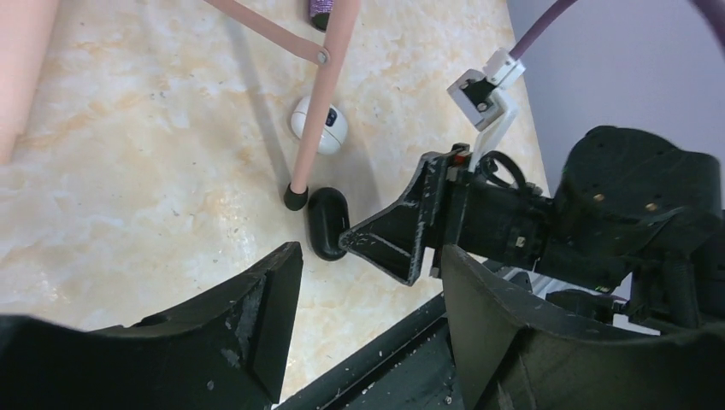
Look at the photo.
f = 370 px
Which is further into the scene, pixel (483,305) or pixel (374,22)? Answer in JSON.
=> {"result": "pixel (374,22)"}
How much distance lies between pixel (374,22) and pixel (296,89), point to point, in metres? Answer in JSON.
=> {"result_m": 0.142}
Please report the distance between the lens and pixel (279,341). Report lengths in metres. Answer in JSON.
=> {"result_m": 0.118}
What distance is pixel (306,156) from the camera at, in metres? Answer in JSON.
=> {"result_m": 0.269}
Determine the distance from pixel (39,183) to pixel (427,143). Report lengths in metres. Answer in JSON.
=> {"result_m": 0.363}
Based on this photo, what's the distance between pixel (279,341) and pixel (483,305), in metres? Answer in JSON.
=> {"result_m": 0.065}
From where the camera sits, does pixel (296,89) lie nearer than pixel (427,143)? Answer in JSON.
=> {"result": true}
